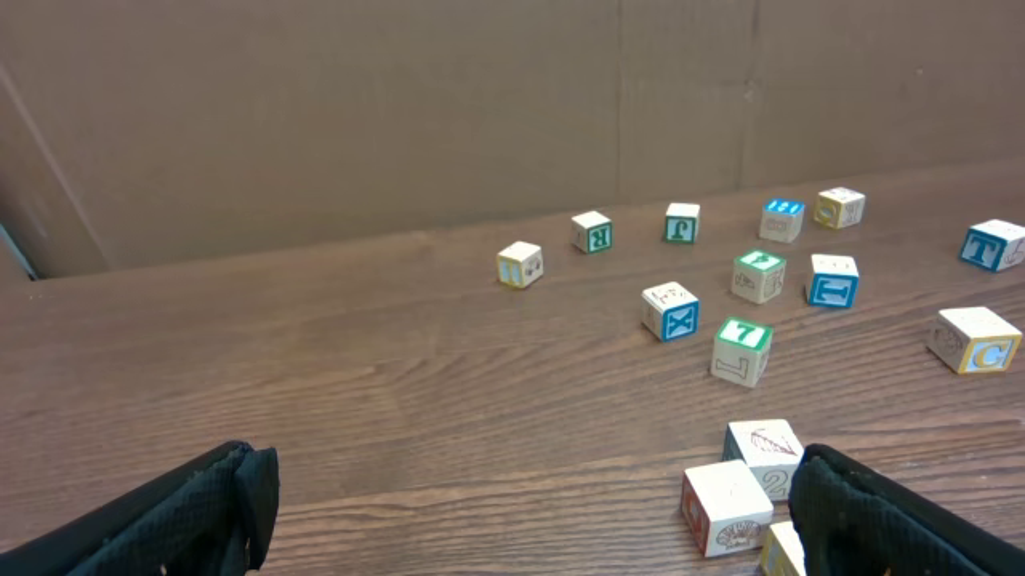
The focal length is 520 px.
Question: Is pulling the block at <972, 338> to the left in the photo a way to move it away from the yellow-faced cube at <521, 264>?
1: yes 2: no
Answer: 2

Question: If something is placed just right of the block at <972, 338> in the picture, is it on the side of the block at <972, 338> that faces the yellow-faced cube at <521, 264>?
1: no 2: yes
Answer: 1

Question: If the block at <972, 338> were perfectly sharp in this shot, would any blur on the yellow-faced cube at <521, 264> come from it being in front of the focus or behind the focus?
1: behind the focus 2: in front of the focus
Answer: 1

